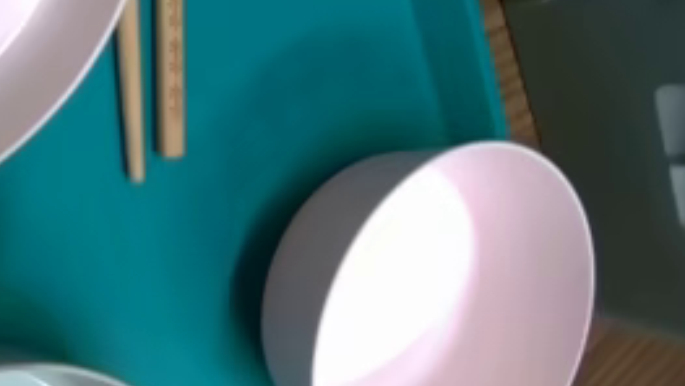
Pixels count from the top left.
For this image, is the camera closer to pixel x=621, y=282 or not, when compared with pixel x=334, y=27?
no
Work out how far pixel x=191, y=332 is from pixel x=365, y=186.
around 72 millimetres
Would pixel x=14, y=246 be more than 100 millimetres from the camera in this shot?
yes
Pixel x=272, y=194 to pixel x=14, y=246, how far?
around 84 millimetres
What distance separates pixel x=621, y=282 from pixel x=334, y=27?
around 175 millimetres
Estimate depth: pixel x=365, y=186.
around 254 millimetres
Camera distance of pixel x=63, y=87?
around 206 millimetres
